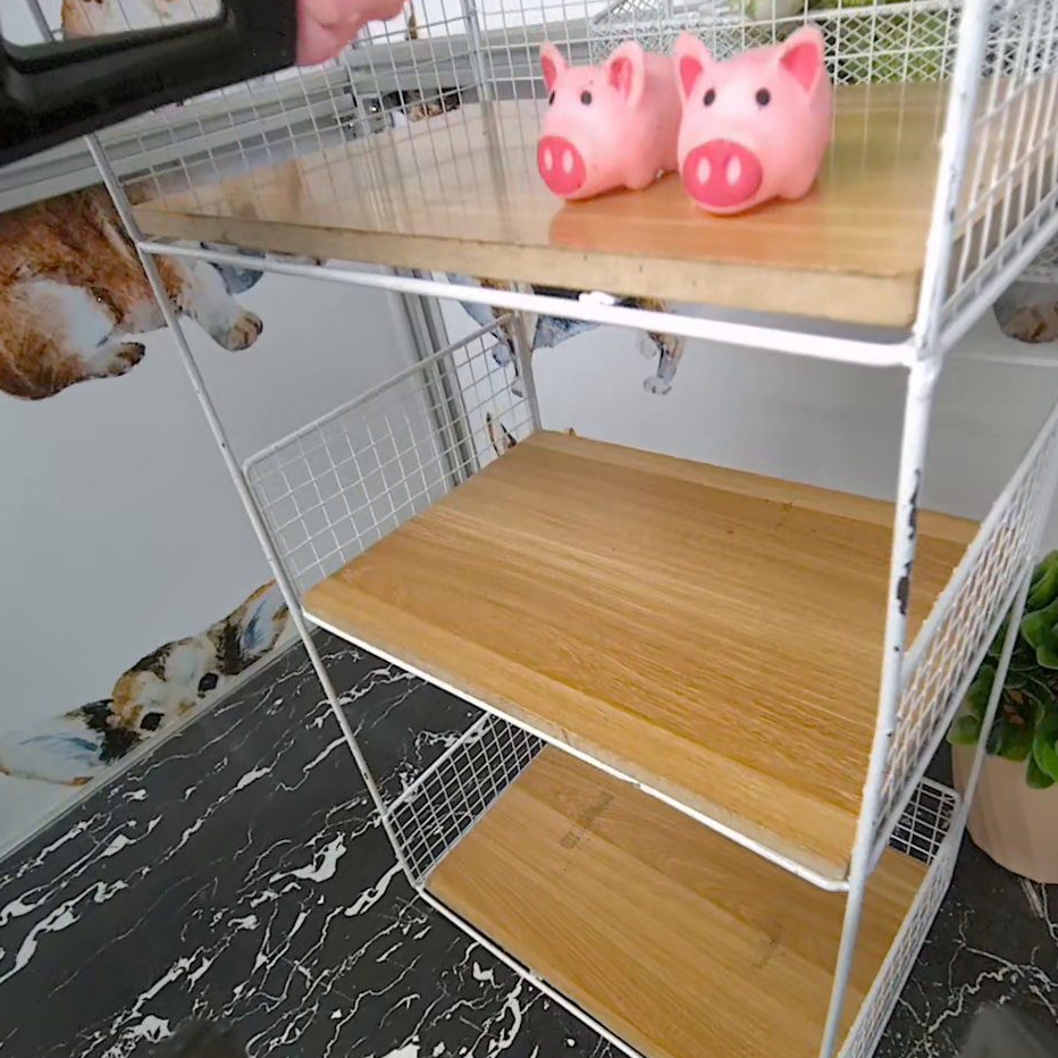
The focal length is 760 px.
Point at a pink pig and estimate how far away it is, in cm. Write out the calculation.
Position in the image: (757, 98)
Endpoints: (681, 126), (831, 116)
Size in the image = √((831 - 681)² + (126 - 116)²) = 150 px
Actual size ≈ 3.2 cm
Distance = focal length · actual size / size in the image = 760 · 3.2 / 150 = 16.2 cm
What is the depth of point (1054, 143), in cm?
17.3
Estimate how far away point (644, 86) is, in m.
0.182
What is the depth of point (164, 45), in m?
0.161
